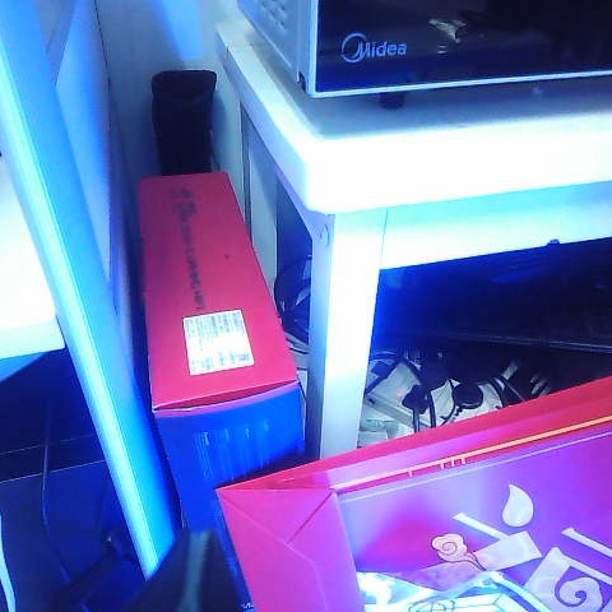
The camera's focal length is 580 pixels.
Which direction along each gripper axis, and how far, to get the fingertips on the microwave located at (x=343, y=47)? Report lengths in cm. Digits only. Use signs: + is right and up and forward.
+5.8, +4.8, +30.1

